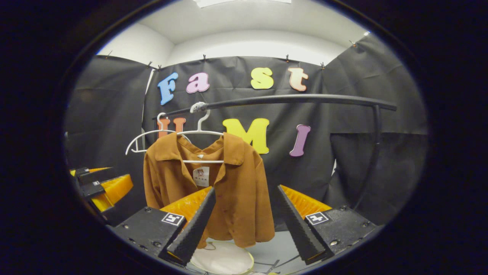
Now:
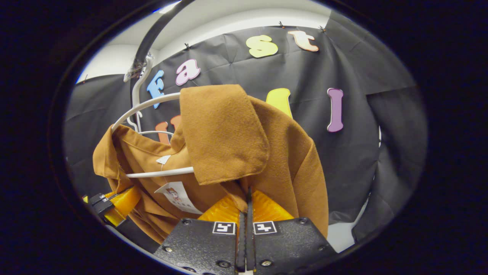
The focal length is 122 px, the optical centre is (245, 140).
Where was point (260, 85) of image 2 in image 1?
[250, 112]
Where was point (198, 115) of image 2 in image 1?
[226, 145]
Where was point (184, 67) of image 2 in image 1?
[197, 78]
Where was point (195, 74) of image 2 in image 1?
[204, 88]
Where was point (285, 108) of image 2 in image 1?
[262, 133]
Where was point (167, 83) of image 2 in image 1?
[178, 86]
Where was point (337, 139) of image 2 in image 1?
[298, 162]
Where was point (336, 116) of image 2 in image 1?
[299, 145]
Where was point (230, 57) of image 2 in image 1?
[235, 82]
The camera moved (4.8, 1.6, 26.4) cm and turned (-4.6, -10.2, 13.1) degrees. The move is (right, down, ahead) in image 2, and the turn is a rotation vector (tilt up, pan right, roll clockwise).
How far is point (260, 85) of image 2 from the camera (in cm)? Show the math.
Match in image 1: (250, 112)
Lens distortion: too large to triangulate
Depth by eye ≈ 64.4 cm
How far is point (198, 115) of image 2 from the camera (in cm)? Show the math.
Match in image 1: (226, 145)
Lens distortion: too large to triangulate
Depth by eye ≈ 9.5 cm
